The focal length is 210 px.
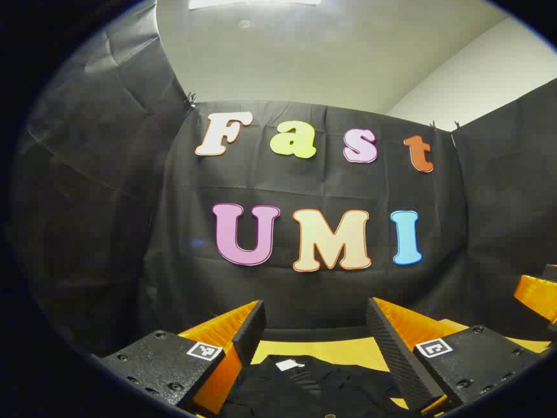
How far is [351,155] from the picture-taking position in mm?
900

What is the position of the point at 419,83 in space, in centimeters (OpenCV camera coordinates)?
(141.5, -154.0, 135.4)

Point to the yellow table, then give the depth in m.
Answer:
[348, 349], 0.507 m

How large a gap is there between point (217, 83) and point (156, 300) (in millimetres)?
2525

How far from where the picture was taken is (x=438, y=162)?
828mm

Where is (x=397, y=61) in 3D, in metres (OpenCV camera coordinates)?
(1.076, -1.679, 1.223)

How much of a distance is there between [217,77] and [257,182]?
79.03 inches

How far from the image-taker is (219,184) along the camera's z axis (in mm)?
937

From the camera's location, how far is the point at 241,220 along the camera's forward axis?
34.74 inches

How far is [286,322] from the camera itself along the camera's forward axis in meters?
0.748

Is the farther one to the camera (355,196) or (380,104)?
(380,104)

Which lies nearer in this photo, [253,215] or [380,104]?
[253,215]

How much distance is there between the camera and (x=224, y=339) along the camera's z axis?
0.296 feet

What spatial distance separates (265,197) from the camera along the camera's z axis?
89.4 centimetres

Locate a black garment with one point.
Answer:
(316, 390)

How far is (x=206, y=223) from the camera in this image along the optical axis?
0.898m

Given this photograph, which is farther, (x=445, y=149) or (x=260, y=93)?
(x=260, y=93)

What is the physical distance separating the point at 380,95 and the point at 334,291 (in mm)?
2336

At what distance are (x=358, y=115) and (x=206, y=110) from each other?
899 millimetres
